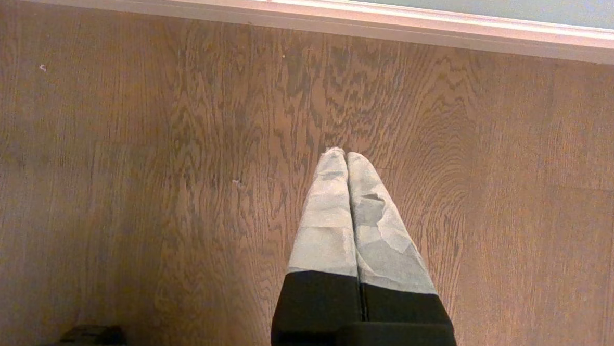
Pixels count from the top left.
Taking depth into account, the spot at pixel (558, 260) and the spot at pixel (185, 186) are 65.7 cm apart.
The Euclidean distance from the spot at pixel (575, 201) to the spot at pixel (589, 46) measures 25.6 cm.
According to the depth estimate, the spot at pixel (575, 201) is 57.0 cm from the camera.
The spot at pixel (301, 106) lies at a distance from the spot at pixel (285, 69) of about 6.7 cm.
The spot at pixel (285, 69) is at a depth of 55.9 cm.
